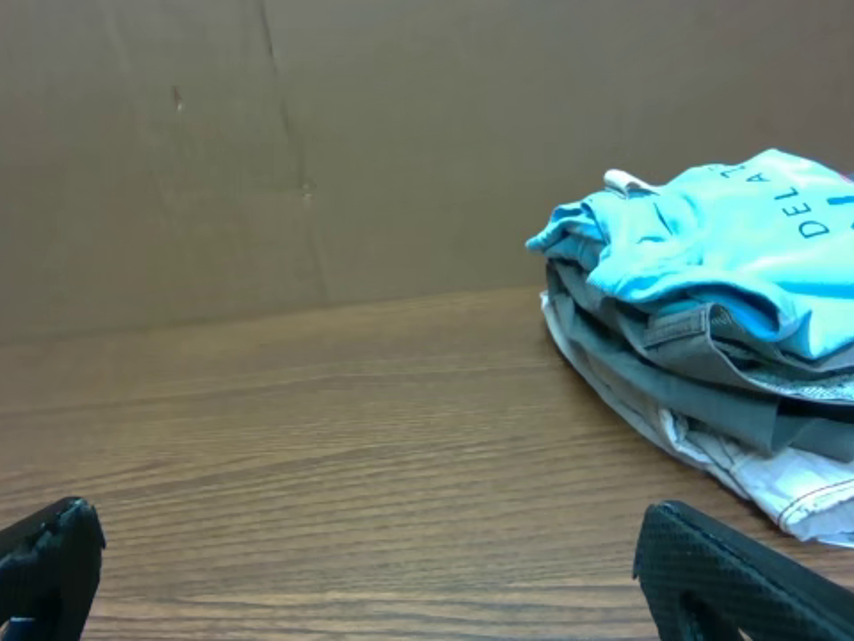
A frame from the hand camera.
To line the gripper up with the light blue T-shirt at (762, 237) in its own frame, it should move 24 cm right and 3 cm down.
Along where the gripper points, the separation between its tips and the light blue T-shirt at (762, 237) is 28 cm.
